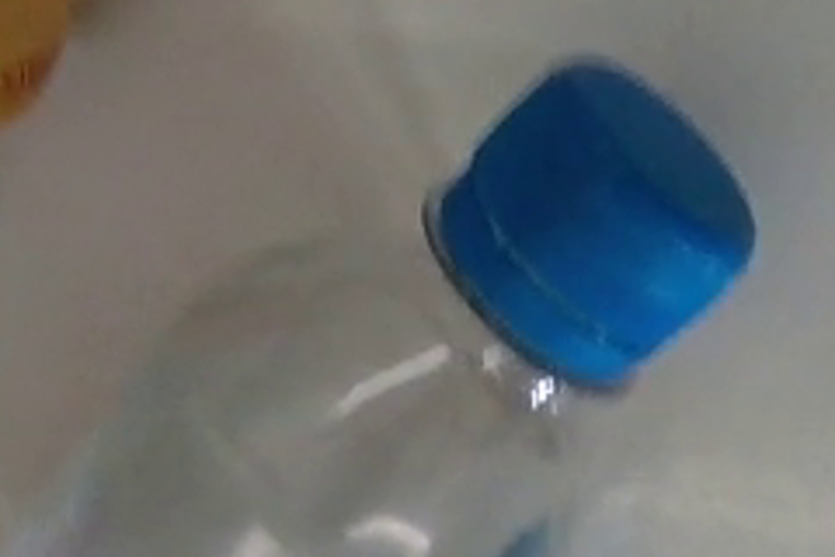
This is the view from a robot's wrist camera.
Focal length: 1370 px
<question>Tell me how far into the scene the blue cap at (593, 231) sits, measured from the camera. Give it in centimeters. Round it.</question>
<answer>13 cm from the camera.</answer>
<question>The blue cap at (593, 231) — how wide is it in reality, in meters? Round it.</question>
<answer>0.03 m</answer>
